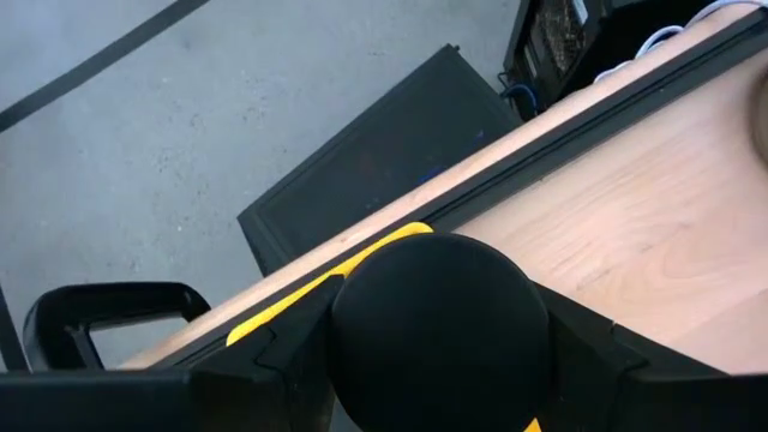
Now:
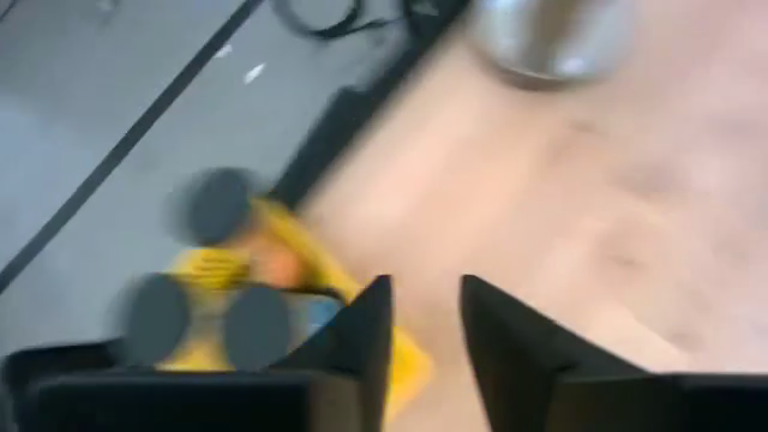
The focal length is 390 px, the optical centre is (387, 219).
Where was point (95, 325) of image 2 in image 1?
[97, 197]
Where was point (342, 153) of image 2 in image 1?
[521, 183]
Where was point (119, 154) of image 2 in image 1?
[161, 23]
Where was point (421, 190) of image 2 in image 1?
[608, 266]
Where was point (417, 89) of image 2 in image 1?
[640, 131]
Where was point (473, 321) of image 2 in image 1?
on the gripper
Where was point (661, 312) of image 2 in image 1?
out of view
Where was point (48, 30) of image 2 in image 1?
out of view
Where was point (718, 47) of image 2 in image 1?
out of view
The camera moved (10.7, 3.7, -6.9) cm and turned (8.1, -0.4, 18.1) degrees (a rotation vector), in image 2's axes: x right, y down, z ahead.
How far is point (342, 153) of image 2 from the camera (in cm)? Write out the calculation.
Match in image 1: (521, 183)
Lens distortion: small
With the camera's turn undone = (521, 183) rotated by (-8.1, 0.4, -18.1) degrees = (513, 197)
Disparity in x = 513 − 342 = 171 px
Pixels from centre = 513 − 387 = 126 px
Depth = (focal length × move right − pixels from centre × move ahead) ÷ disparity = (390 × 10.7 − 126 × (-6.9)) ÷ 171 = (4173 − (-869.4)) ÷ 171 = 5042.4 ÷ 171 = 29.5 cm
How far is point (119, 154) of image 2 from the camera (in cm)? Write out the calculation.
Match in image 1: (161, 23)
Lens distortion: small
With the camera's turn undone = (161, 23) rotated by (-8.1, 0.4, -18.1) degrees = (136, 161)
Disparity in x = 136 − 119 = 17 px
Pixels from centre = 136 − 387 = -251 px
Depth = (focal length × move right − pixels from centre × move ahead) ÷ disparity = (390 × 10.7 − (-251) × (-6.9)) ÷ 17 = (4173 − 1731.9) ÷ 17 = 2441.1 ÷ 17 = 143.6 cm
